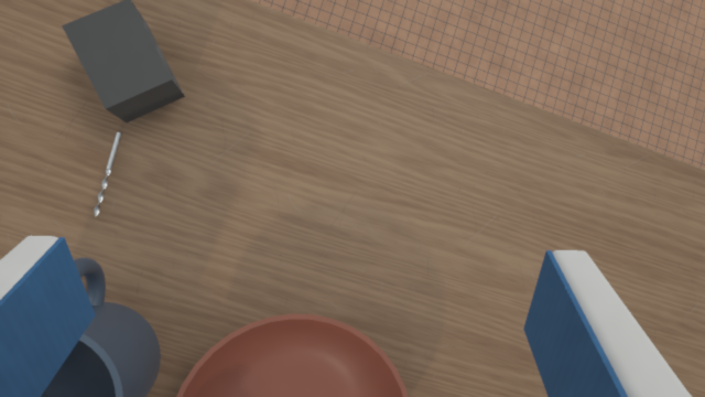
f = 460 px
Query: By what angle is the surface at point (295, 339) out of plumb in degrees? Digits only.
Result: 50
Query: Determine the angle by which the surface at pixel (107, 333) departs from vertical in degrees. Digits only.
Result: 0
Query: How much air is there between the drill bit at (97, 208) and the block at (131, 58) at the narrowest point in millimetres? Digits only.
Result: 7
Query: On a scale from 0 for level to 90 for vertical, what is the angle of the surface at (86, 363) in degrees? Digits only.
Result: 0
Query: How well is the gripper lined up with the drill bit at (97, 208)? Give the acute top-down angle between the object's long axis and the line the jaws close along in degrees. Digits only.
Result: 78
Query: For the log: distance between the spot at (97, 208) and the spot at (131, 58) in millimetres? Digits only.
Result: 96
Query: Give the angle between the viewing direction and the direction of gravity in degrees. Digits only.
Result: 9
